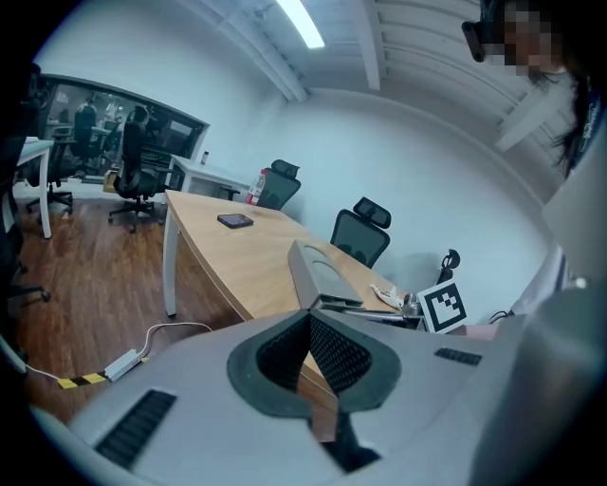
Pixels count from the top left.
sensor-to-box at column 318, row 273 distance - 0.31 m
far object the spot at column 309, row 122 vs the spot at column 213, row 193 - The spot at column 213, row 193
the spot at column 357, row 234 camera distance - 1.18 m
the spot at column 308, row 153 distance to camera - 1.82 m
distance camera to the spot at column 365, row 252 - 1.19 m
lens-to-spot at column 399, row 242 distance - 1.44 m
3D dist the box at column 318, row 273 to the spot at column 365, row 252 - 1.01 m
estimated 3D distance, the spot at column 357, row 234 to the spot at column 213, row 193 - 2.32 m
